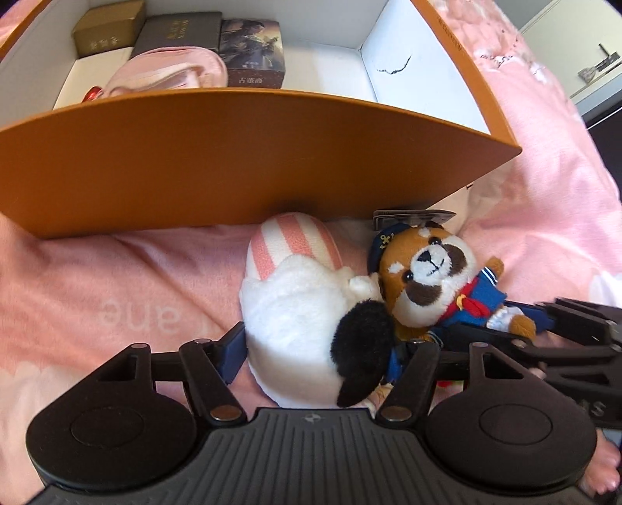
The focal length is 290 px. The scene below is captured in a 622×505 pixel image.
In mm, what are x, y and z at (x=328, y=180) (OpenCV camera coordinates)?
(8, -38, 137)

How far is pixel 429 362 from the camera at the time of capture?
8.2 cm

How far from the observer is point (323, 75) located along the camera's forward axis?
227mm

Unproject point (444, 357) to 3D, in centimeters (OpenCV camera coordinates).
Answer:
(4.6, 3.5, 9.0)

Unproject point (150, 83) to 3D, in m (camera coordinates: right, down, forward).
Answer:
(-0.088, -0.095, 0.118)

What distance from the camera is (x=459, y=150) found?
0.117 meters

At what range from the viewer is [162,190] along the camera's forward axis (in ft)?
0.381

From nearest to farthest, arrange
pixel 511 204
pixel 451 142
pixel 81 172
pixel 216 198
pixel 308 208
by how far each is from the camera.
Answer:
pixel 81 172 < pixel 451 142 < pixel 216 198 < pixel 308 208 < pixel 511 204

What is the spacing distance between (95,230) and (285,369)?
0.137m

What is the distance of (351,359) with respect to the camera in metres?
0.107

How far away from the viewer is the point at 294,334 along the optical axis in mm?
113

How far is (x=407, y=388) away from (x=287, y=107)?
8.9cm

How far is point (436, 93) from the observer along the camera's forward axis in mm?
165

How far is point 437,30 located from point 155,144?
0.664 ft

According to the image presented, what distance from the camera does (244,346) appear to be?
124 millimetres

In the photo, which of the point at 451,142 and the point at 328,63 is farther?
the point at 328,63

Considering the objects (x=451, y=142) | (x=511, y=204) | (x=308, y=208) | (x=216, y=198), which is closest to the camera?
(x=451, y=142)

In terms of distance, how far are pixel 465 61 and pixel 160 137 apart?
180mm

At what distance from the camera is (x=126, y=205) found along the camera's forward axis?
12.1cm

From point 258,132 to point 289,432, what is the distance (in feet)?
0.294

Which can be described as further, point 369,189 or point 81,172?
point 369,189

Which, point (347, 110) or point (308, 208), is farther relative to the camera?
point (308, 208)

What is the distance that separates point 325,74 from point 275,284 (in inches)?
8.25
